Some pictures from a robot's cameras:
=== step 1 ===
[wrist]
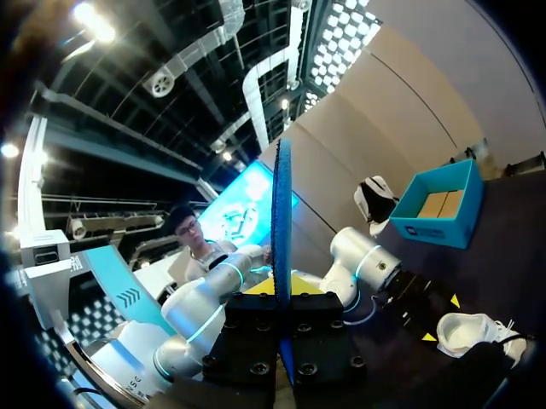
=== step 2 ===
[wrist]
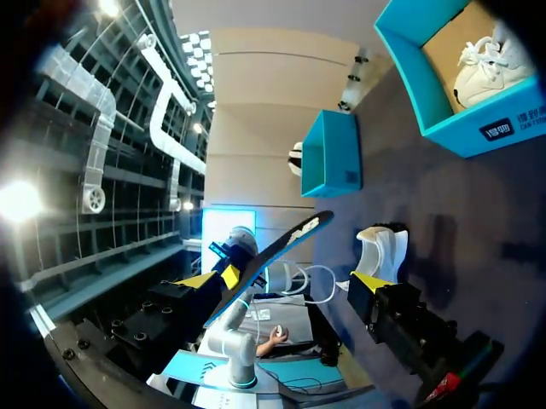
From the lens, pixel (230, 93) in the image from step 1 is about 4.46 m away.
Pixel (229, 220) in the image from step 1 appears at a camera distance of 1.79 m.
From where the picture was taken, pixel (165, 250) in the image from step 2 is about 4.98 m away.
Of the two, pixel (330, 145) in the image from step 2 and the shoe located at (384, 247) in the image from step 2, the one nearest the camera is the shoe located at (384, 247) in the image from step 2.
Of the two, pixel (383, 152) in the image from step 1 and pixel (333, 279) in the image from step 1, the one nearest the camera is pixel (333, 279) in the image from step 1.
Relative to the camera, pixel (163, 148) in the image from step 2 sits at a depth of 3.99 m.
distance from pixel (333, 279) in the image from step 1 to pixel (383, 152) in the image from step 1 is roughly 2.21 m
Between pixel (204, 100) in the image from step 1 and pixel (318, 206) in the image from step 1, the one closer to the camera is pixel (318, 206) in the image from step 1.
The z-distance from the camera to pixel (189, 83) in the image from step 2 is 4.15 m.
